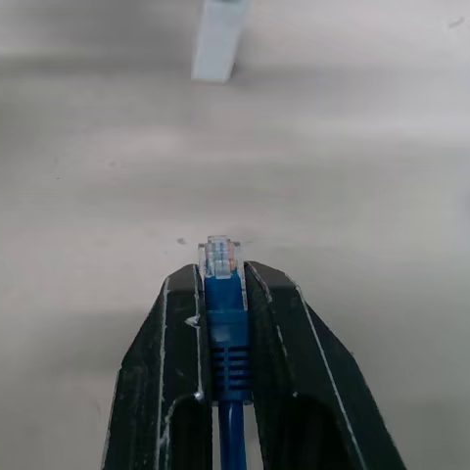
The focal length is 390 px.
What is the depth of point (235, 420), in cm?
7.5
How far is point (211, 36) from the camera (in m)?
0.149
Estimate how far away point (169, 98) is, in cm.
15.8
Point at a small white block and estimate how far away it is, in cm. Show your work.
Position in the image: (220, 38)
Endpoints: (196, 36), (239, 43)
Size in pixels = √((239 − 196)² + (43 − 36)²) = 44 px
Actual size ≈ 1.7 cm
Distance = focal length × actual size ÷ size in pixels = 390 × 1.7 ÷ 44 = 15.1 cm
